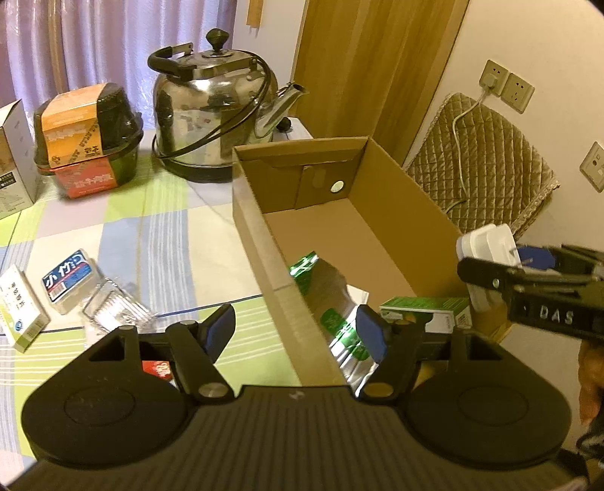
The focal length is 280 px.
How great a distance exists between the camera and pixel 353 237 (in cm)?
44.0

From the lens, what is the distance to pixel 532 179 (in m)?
0.479

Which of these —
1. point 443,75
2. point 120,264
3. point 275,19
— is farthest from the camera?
point 443,75

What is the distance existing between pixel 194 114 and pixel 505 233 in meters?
0.424

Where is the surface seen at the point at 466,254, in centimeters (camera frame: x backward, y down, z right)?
(-18.3, 1.0, 12.6)

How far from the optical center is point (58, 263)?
31.0 centimetres

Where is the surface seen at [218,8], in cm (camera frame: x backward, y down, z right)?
(-93.0, -107.4, -36.4)

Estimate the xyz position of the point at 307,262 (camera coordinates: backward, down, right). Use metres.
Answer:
(-0.344, 0.026, 0.013)

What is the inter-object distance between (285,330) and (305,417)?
0.238 metres

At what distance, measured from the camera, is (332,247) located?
0.420m

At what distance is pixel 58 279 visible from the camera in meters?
0.267

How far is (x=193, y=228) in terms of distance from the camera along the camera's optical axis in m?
0.399

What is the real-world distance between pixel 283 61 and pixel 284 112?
0.347m

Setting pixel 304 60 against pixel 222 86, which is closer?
pixel 222 86

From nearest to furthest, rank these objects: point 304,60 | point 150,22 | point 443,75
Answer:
point 304,60
point 443,75
point 150,22

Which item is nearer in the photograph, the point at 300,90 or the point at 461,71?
the point at 300,90

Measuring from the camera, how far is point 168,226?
394 millimetres

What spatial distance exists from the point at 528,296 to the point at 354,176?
0.376 m

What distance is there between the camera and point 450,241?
0.308m

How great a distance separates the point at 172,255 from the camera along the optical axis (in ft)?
1.195

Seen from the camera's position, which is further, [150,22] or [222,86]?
[150,22]

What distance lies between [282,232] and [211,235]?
0.350ft

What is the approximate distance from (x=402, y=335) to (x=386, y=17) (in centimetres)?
75.1
